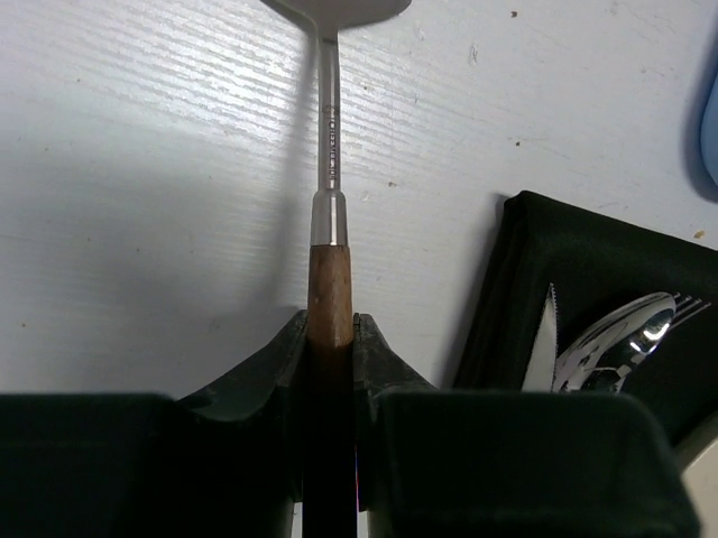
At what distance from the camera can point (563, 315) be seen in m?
0.16

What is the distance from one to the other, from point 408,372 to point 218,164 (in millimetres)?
84

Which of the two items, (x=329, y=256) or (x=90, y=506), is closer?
(x=90, y=506)

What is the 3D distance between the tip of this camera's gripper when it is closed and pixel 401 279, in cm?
3.0

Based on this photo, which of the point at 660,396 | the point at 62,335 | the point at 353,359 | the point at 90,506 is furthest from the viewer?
the point at 660,396

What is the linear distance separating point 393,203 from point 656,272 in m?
0.12

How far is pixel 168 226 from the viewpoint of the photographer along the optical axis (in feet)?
0.43

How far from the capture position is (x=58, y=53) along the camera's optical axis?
112mm

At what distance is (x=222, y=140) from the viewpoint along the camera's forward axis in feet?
0.43

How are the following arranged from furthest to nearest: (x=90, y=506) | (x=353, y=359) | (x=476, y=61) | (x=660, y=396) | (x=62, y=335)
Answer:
1. (x=660, y=396)
2. (x=476, y=61)
3. (x=62, y=335)
4. (x=353, y=359)
5. (x=90, y=506)

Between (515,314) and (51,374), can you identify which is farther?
(515,314)

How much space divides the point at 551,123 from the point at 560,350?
0.09 m

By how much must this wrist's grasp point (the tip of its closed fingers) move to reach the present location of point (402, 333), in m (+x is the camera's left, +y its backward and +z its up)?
(-0.025, -0.017, -0.006)

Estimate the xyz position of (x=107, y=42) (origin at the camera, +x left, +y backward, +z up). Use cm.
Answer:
(6.4, -11.5, 6.1)

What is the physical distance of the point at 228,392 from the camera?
0.266 ft

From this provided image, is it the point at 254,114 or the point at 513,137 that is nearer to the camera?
the point at 254,114

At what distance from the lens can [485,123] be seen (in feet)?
0.51

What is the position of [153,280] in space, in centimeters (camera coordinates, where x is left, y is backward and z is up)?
(6.0, -13.3, -0.2)

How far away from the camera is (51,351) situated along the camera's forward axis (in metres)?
0.13

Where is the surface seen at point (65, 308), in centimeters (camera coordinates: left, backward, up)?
(8.3, -12.7, -1.0)

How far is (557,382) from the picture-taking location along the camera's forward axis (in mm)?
175

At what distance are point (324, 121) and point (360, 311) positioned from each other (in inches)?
2.60

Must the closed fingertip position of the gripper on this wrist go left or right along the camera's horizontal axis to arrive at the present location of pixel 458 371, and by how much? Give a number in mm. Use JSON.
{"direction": "right", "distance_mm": 48}

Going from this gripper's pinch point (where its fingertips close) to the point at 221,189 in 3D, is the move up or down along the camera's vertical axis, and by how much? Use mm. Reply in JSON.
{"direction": "up", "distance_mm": 42}

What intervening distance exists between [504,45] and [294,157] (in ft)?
0.28

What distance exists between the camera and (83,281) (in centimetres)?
12.7

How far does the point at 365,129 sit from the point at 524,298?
3.15 inches
